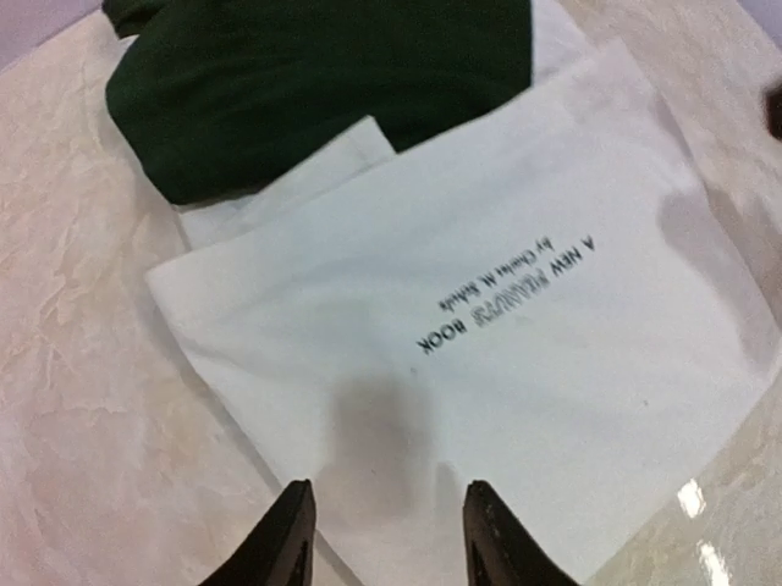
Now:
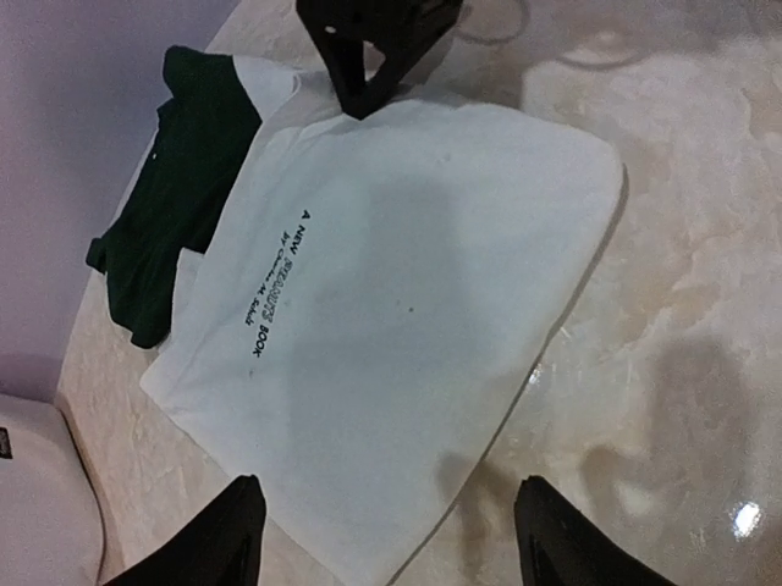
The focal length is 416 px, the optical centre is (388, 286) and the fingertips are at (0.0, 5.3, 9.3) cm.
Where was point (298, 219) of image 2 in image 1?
[575, 239]
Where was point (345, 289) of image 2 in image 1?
[597, 348]
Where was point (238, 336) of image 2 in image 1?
[405, 309]
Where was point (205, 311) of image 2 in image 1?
[341, 230]
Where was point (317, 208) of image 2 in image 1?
[608, 250]
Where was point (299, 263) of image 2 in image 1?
[560, 290]
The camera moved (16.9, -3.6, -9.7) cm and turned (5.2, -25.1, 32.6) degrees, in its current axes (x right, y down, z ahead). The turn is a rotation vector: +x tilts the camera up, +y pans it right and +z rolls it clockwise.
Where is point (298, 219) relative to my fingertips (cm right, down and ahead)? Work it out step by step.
Match in image 1: (575, 239)
Lens distortion: small
Without the rotation = (575, 239) rotated by (-5.2, 25.1, -32.6) degrees = (776, 81)
Shift in x = 776 − 298 = 478 px
Pixels from centre = 776 − 388 = 388 px
Depth = (focal length × move right − pixels from centre × move ahead) ÷ shift = (416 × 16.9 − 388 × (-9.7)) ÷ 478 = (7030.4 − (-3763.6)) ÷ 478 = 10794 ÷ 478 = 22.6 cm
Right of the camera ≈ -5.0 cm
Down from the camera ≈ -3.8 cm
Offset = (right, down, depth) − fingertips = (-5.0, -3.8, 22.6) − (0.0, 5.3, 9.3) = (-5.0, -9.1, 13.3) cm
Between the fingers? no
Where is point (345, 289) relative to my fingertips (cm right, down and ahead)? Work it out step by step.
Match in image 1: (597, 348)
Lens distortion: noticeable, but triangulation still works here
Without the rotation = (597, 348) rotated by (-5.2, 25.1, -32.6) degrees = (922, 175)
Shift in x = 922 − 345 = 577 px
Pixels from centre = 922 − 388 = 534 px
Depth = (focal length × move right − pixels from centre × move ahead) ÷ shift = (416 × 16.9 − 534 × (-9.7)) ÷ 577 = (7030.4 − (-5179.8)) ÷ 577 = 12210.2 ÷ 577 = 21.2 cm
Right of the camera = (x − centre x) × depth ÷ focal length = (345 − 388) × 21.2 ÷ 416 = -2.2 cm
Down from the camera = (y − centre y) × depth ÷ focal length = (289 − 286) × 21.2 ÷ 416 = 0.2 cm
Offset = (right, down, depth) − fingertips = (-2.2, 0.2, 21.2) − (0.0, 5.3, 9.3) = (-2.2, -5.1, 11.9) cm
Between the fingers? no
